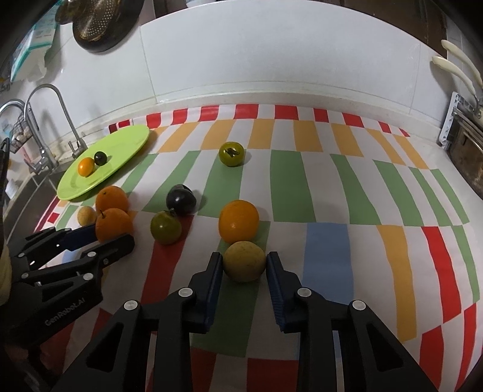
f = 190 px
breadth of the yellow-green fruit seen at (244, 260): 0.027 m.
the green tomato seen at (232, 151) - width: 0.030 m.
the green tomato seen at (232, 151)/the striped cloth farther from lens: The green tomato.
